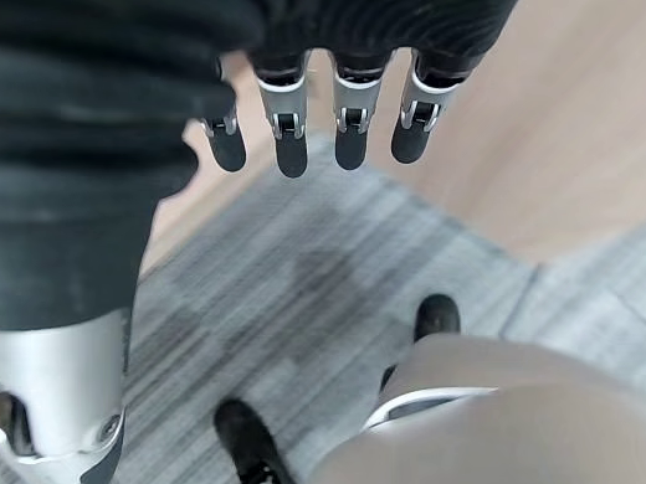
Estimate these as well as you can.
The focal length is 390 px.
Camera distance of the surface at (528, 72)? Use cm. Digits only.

32.8

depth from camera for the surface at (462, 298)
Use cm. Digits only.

62.7

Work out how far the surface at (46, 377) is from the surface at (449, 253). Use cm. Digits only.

62.5

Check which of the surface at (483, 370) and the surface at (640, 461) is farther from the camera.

surface at (483, 370)

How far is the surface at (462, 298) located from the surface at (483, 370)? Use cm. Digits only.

39.8

